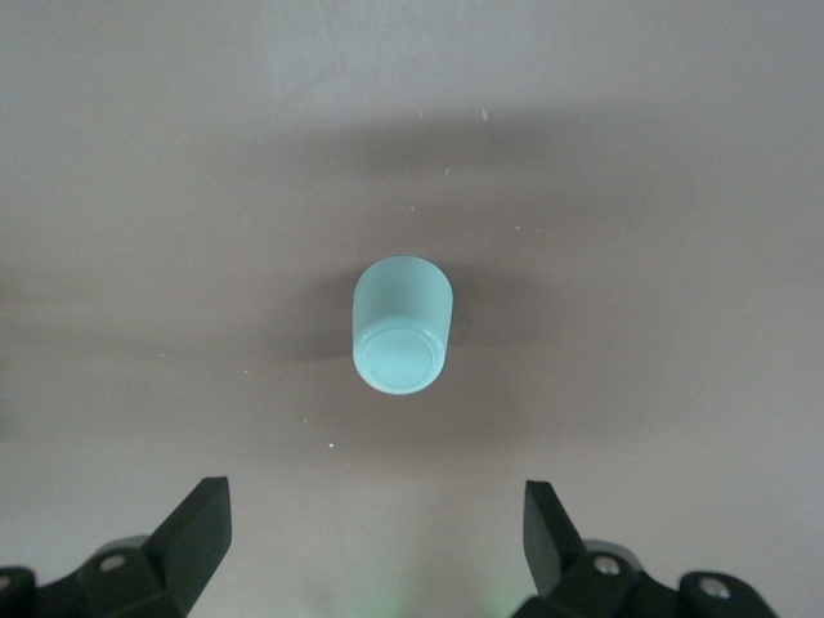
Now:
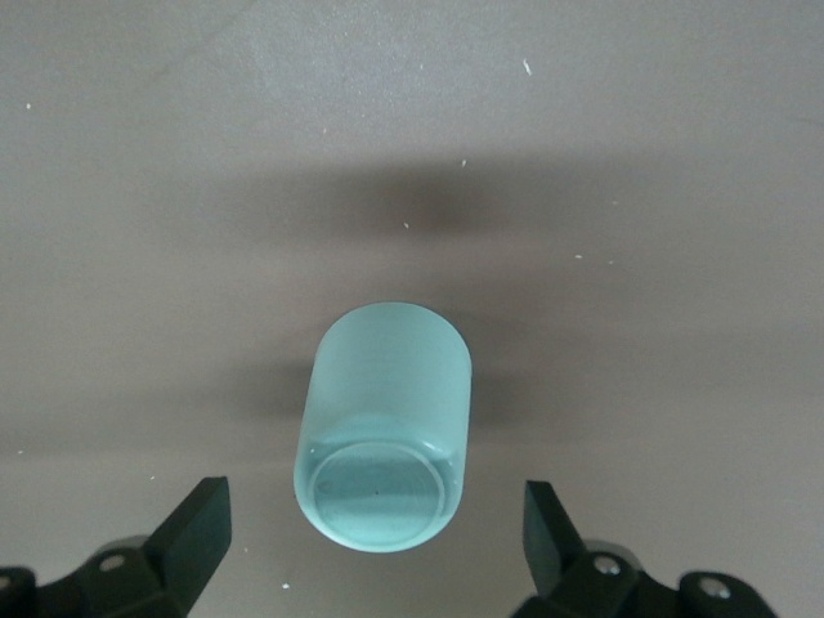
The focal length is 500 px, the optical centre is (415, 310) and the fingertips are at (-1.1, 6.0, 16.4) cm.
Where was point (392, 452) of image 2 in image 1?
[407, 335]
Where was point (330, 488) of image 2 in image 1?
[373, 355]
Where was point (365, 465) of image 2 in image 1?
[392, 342]
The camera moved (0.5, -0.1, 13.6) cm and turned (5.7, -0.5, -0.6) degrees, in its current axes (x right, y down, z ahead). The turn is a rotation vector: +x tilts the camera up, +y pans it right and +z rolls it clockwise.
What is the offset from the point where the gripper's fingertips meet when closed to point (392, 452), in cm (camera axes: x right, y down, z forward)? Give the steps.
Match in image 1: (407, 335)
Lens distortion: small
Without the rotation = (407, 335) rotated by (-5.7, 0.5, 0.6) degrees = (411, 385)
Shift in y = 385 - 452 = -67 px
Pixels from centre = 385 - 310 = 75 px
Depth = (focal length * move down - pixels from centre * move ahead) / shift = (500 * (-0.1) - 75 * 13.6) / (-67) = (-50 - 1020) / (-67) = -1070 / (-67) = 16.0 cm
Right of the camera = (x - centre x) * depth / focal length = (392 - 415) * 16.0 / 500 = -0.7 cm
Down from the camera = (y - centre y) * depth / focal length = (452 - 310) * 16.0 / 500 = 4.5 cm
Offset = (right, down, depth) - fingertips = (-0.7, 4.5, 16.0) - (-1.1, 6.0, 16.4) = (0.4, -1.5, -0.4) cm
Between the fingers? maybe
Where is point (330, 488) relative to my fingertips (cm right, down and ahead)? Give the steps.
Match in image 1: (373, 355)
Lens distortion: small
Without the rotation = (373, 355) rotated by (-5.7, 0.5, 0.6) degrees = (376, 405)
Shift in y = 405 - 488 = -83 px
Pixels from centre = 405 - 310 = 95 px
Depth = (focal length * move down - pixels from centre * move ahead) / shift = (500 * (-0.1) - 95 * 13.6) / (-83) = (-50 - 1292) / (-83) = -1342 / (-83) = 16.2 cm
Right of the camera = (x - centre x) * depth / focal length = (330 - 415) * 16.2 / 500 = -2.8 cm
Down from the camera = (y - centre y) * depth / focal length = (488 - 310) * 16.2 / 500 = 5.8 cm
Offset = (right, down, depth) - fingertips = (-2.8, 5.8, 16.2) - (-1.1, 6.0, 16.4) = (-1.7, -0.2, -0.2) cm
Between the fingers? yes
